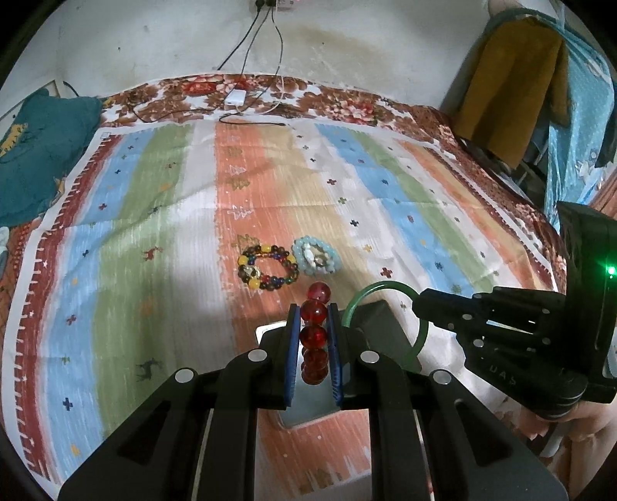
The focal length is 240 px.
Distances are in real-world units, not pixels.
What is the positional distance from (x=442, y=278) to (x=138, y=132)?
0.834m

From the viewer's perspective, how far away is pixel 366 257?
36.8 centimetres

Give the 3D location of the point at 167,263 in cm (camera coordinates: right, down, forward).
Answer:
(-19.5, 1.1, 27.5)

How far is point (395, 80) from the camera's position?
0.933 metres

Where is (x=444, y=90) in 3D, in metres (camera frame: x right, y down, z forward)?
(0.793, -0.991, 1.012)

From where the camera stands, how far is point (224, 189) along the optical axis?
1.231 feet

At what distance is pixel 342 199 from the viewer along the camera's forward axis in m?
0.449

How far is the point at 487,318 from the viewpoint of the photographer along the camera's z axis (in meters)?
0.130

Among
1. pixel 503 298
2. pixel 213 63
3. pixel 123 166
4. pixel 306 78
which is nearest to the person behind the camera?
pixel 503 298

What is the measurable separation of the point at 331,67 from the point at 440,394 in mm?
1182

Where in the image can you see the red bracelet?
(315,334)

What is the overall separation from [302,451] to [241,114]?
2.686ft

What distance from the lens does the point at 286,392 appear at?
63 mm

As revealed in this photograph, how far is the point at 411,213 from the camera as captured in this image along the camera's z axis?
48.3cm

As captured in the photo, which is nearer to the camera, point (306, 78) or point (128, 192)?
point (128, 192)

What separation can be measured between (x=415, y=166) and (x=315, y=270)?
57.9cm

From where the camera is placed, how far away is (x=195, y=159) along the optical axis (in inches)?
16.98

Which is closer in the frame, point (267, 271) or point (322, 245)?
point (267, 271)
